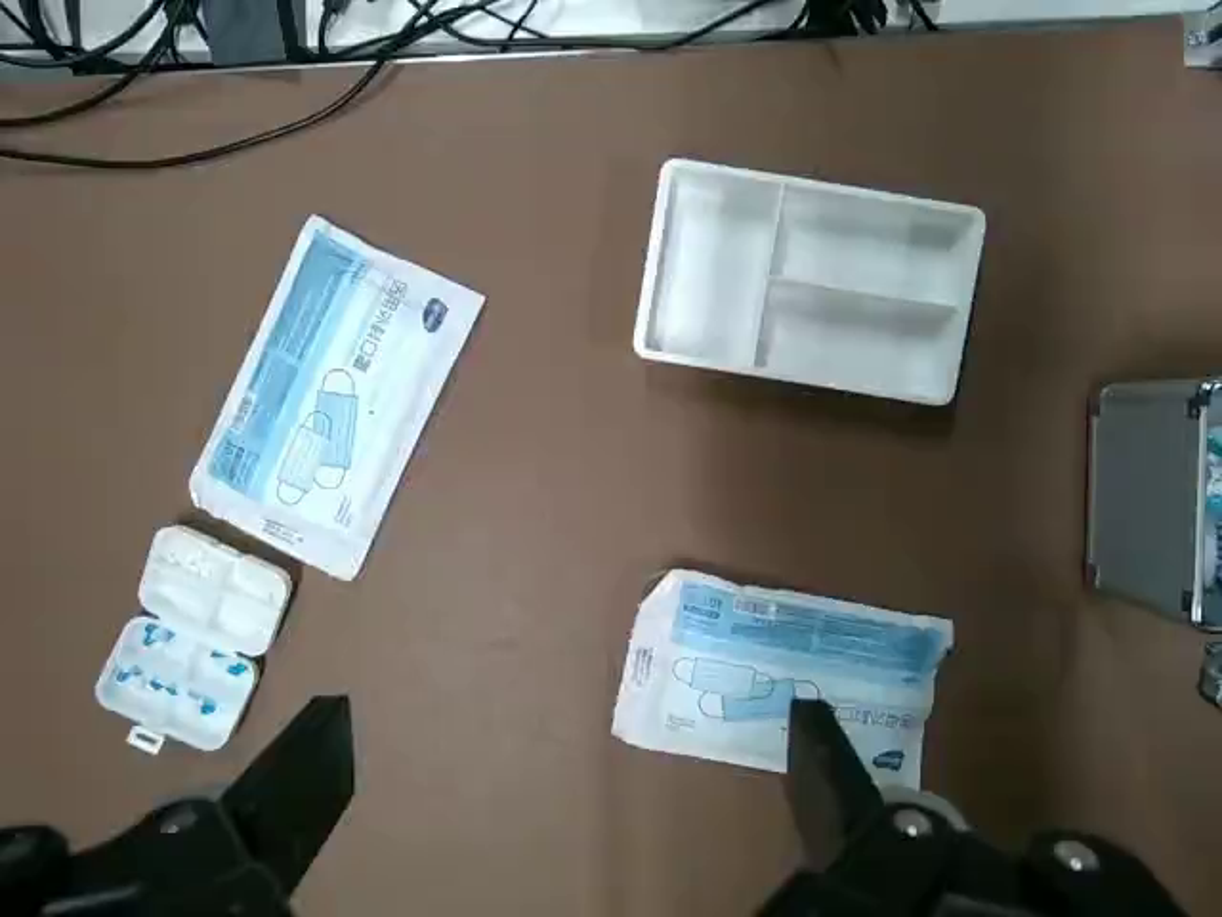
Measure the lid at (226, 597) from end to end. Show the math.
True span ≈ 11.4 cm
Edges: (147, 563), (280, 621)
Span in the image = √((280 − 147)² + (621 − 563)²) = 145 px
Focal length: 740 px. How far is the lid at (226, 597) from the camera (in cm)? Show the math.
Depth = focal length × true span / span in the image = 740 × 11.4 / 145 = 58.2 cm
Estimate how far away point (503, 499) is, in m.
0.576
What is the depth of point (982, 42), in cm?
55.1
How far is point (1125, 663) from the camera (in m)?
0.574
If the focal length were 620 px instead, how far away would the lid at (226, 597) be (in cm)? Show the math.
Depth = focal length × true span / span in the image = 620 × 11.4 / 145 = 48.7 cm
